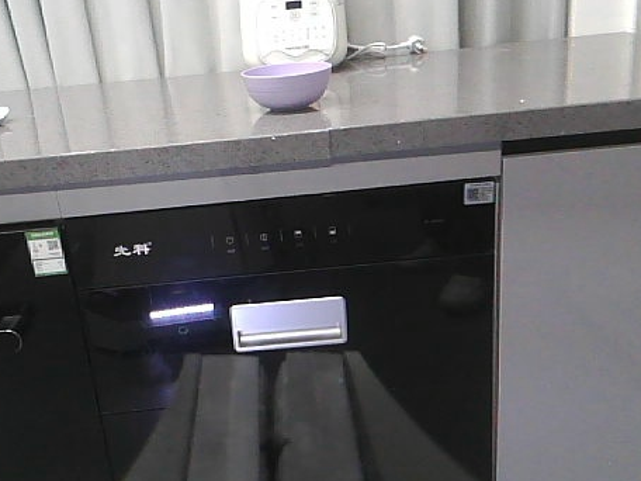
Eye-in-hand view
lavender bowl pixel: <287, 85>
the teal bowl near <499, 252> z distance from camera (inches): not in frame
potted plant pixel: no potted plant in this image
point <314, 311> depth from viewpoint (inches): 40
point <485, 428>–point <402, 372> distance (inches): 7
